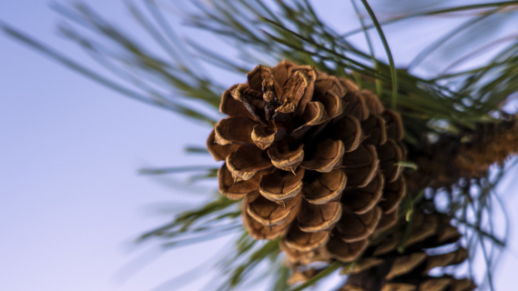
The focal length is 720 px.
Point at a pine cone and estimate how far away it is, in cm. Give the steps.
Position in the image: (309, 161)
Endpoints: (241, 85), (372, 234)
Apparent size = sqrt((372 - 241)**2 + (234 - 85)**2) = 198 px
Actual size ~ 6.3 cm
Depth = focal length * actual size / apparent size = 720 * 6.3 / 198 = 22.9 cm
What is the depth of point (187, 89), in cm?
29.3
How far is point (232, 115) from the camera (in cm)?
23.0
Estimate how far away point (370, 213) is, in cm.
23.6
